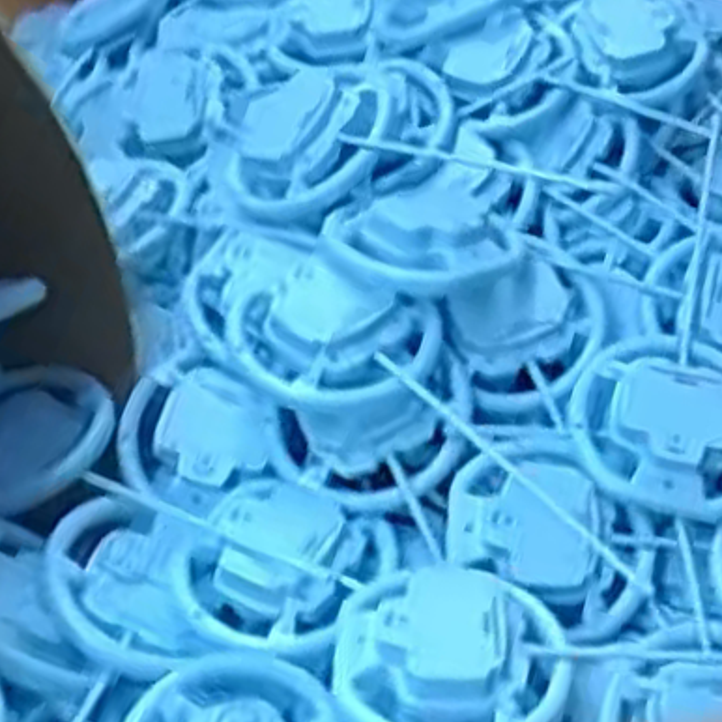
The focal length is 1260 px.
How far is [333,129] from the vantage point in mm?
685

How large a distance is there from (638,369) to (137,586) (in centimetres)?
26.4

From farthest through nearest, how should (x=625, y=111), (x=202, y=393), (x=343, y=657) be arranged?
(x=625, y=111) > (x=202, y=393) > (x=343, y=657)

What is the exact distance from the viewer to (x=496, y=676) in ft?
1.71

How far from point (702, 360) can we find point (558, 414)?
8.1cm

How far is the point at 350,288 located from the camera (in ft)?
2.10

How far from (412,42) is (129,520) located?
0.34m

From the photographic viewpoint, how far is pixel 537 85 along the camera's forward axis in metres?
0.76

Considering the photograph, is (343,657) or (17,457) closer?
(343,657)

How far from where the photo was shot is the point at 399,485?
0.64 meters

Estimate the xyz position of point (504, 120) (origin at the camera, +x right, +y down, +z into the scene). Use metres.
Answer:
(0.087, -0.146, 0.756)

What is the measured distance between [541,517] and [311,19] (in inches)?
15.93

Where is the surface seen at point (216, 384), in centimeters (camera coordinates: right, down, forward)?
(-7.5, 1.1, 69.1)

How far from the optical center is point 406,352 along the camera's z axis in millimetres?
655

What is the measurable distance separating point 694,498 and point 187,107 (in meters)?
0.41

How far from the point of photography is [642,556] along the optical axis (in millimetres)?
607

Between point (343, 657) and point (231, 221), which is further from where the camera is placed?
point (231, 221)

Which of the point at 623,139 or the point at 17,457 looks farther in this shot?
the point at 623,139

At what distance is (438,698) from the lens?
1.702 feet

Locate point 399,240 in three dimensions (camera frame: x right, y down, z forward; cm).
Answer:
(2.0, -6.1, 63.6)

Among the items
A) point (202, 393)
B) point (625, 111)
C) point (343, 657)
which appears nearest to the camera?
point (343, 657)

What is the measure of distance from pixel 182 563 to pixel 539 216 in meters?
0.29

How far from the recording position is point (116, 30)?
40.23 inches
